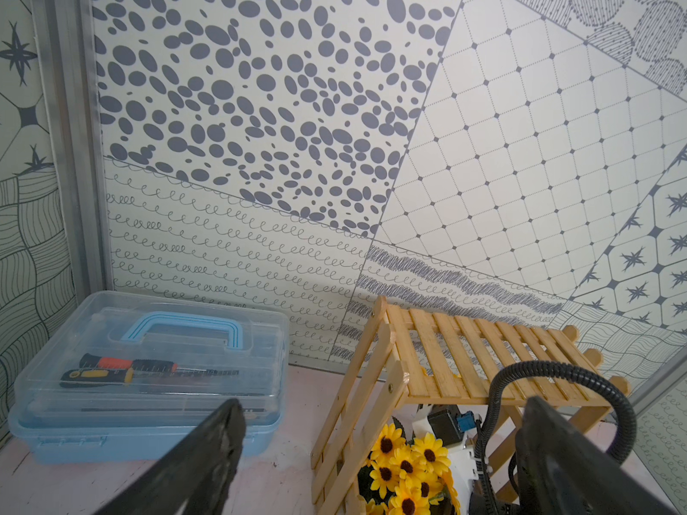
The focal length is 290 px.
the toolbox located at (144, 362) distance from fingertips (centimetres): 40.3
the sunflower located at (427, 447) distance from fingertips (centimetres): 24.1
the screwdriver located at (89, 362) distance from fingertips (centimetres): 42.1
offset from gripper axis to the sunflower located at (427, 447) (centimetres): right: 4.4, then down: 20.8
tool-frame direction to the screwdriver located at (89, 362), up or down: down
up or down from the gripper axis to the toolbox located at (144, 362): down
